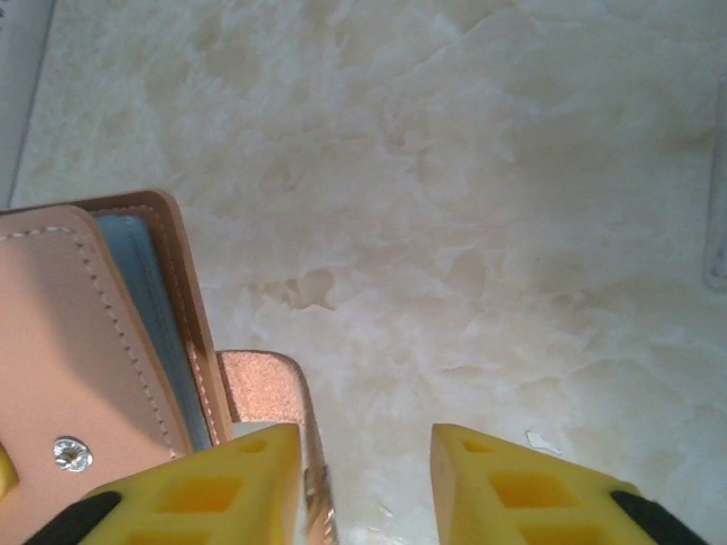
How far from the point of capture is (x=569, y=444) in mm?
202

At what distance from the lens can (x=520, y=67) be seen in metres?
0.244

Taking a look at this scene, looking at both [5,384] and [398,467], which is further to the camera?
[398,467]

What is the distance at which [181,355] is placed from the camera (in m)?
0.097

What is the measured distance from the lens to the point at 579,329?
208 millimetres

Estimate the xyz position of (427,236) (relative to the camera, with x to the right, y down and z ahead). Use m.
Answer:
(0.037, -0.023, 0.257)

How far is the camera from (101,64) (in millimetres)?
508

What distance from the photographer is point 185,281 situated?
0.312ft

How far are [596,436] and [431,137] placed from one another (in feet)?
0.591

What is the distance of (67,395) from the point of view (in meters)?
0.090

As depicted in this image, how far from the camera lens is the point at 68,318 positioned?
3.21 inches

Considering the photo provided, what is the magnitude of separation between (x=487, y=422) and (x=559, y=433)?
0.110 ft

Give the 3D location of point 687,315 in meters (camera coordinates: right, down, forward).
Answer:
(0.137, 0.016, 0.187)

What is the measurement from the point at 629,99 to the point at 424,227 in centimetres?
11.8

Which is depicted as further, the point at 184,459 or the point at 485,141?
the point at 485,141

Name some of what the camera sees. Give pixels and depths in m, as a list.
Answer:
- table [489,227]: 0.239 m

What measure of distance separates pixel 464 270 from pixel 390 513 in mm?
138
